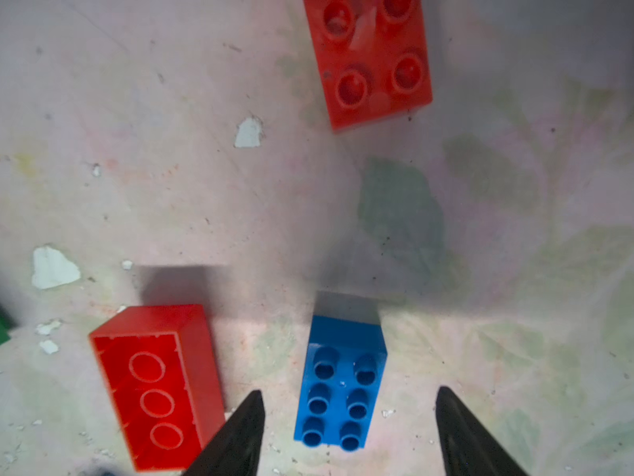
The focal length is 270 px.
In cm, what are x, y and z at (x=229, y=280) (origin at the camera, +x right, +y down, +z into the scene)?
(-3.7, 1.8, 12.0)

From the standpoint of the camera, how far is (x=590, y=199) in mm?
99

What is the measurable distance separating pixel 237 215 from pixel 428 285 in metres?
0.086

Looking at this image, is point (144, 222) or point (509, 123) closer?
point (509, 123)

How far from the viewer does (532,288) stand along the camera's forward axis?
0.111 m

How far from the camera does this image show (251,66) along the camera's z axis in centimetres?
9.9

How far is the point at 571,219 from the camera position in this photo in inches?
4.02

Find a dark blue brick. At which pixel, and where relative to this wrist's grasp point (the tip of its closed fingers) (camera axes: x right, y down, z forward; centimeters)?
(340,383), offset (0.0, 0.2, 1.4)

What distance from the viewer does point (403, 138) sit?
3.94 inches

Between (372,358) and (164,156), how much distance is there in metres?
0.108

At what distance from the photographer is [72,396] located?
0.142 m

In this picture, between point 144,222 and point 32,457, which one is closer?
point 144,222

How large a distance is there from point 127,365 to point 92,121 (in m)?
0.085

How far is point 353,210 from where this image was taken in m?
0.108

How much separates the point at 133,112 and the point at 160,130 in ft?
0.034

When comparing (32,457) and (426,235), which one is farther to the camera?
(32,457)

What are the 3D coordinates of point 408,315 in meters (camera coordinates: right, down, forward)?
(0.043, 0.033, 0.118)

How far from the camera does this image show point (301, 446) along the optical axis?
5.58 inches
